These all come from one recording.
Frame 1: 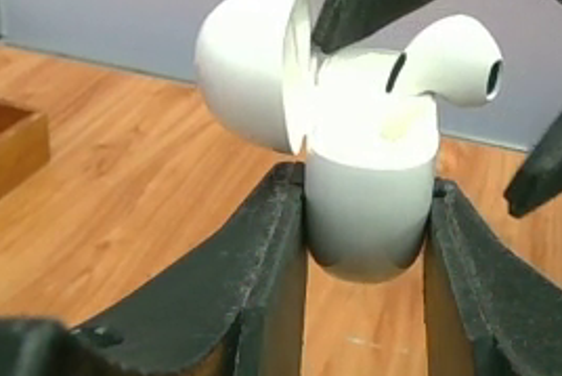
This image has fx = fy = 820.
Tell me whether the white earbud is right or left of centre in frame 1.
Right.

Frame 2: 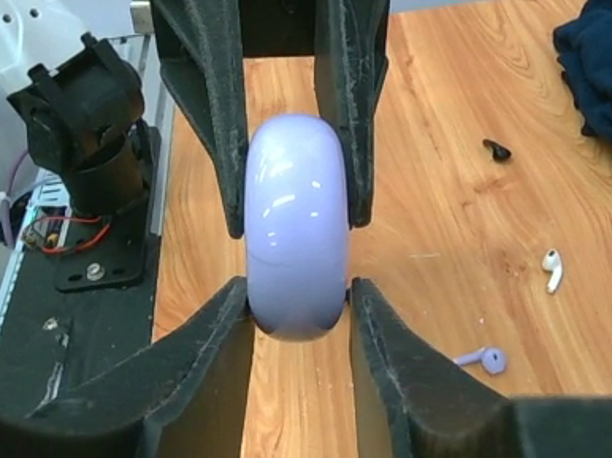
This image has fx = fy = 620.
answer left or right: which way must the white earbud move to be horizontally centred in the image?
Left.

